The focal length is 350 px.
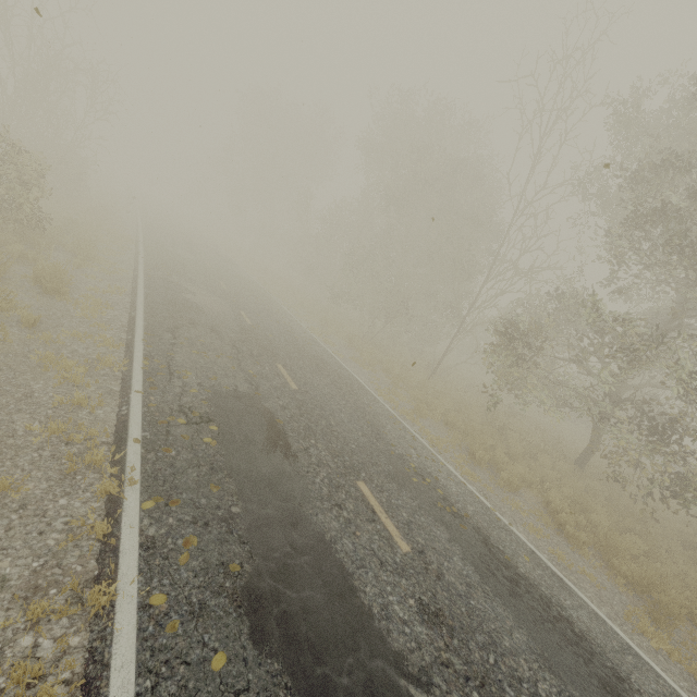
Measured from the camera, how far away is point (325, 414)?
8523 mm

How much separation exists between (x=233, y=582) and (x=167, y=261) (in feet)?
56.3

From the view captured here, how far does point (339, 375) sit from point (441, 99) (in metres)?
24.6

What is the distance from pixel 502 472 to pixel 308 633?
8.11 m

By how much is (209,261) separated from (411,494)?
2077 cm

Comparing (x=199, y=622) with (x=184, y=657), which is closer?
(x=184, y=657)

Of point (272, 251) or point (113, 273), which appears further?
point (272, 251)

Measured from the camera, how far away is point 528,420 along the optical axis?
63.3 ft

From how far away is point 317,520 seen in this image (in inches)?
199

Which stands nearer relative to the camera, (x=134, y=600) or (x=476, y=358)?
(x=134, y=600)

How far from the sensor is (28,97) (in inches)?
830

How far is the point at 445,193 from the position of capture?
23.6m

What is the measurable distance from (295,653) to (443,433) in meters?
9.36

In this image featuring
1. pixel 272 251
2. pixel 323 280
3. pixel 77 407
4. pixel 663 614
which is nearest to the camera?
pixel 77 407

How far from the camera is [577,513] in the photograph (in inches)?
383

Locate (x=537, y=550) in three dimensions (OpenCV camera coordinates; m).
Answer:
(3.90, 4.17, 7.19)

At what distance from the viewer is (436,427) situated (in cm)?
1220

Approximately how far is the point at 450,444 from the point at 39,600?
33.2ft

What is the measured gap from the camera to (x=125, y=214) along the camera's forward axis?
29.1 meters

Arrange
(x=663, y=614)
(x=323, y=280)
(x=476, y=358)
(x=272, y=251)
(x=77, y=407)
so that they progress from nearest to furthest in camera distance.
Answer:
(x=77, y=407) → (x=663, y=614) → (x=323, y=280) → (x=476, y=358) → (x=272, y=251)

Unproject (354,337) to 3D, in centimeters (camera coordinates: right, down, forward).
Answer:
(31, -60, 1823)

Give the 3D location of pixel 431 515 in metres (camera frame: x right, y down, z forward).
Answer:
(1.54, 3.09, 6.45)

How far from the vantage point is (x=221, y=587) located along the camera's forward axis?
11.9ft
